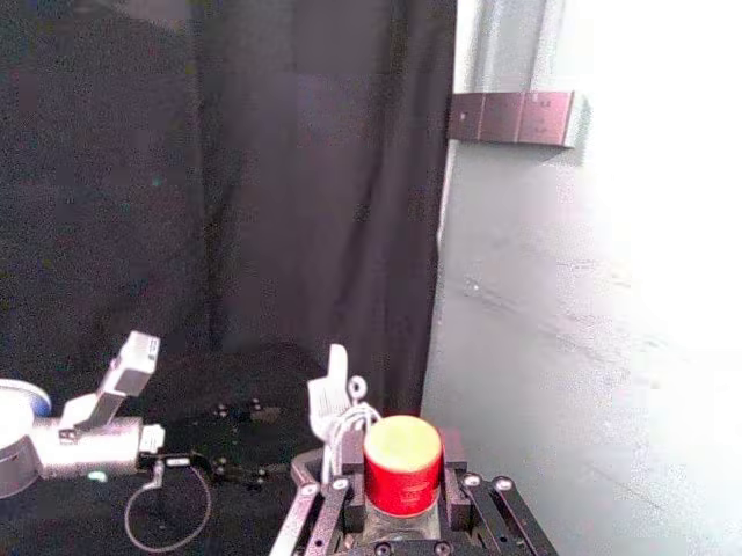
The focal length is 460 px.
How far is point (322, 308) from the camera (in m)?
1.02
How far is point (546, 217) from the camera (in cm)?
81.2
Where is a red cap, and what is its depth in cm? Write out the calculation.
Position in the image: (402, 448)
Endpoints: (402, 416), (402, 516)
Apparent span = 516 - 416 = 100 px
Actual span ≈ 3.5 cm
Depth = focal length · actual span / apparent span = 460 · 3.5 / 100 = 16.1 cm
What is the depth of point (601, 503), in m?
0.78
